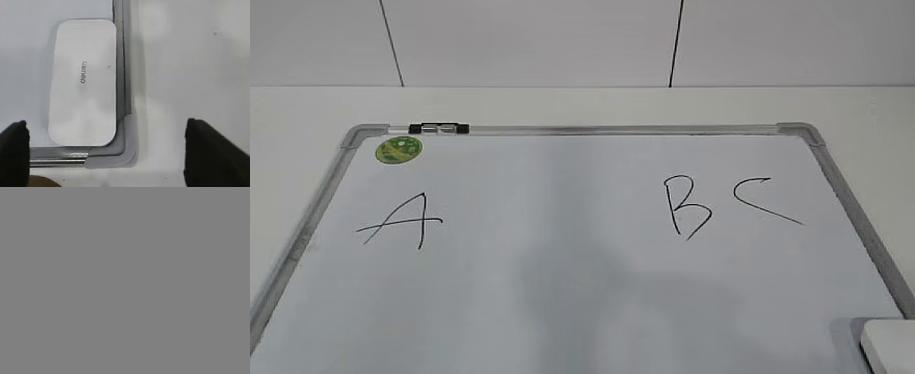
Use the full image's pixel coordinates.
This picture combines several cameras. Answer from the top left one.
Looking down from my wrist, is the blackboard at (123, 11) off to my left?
no
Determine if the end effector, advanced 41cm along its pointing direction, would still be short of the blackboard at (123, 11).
no
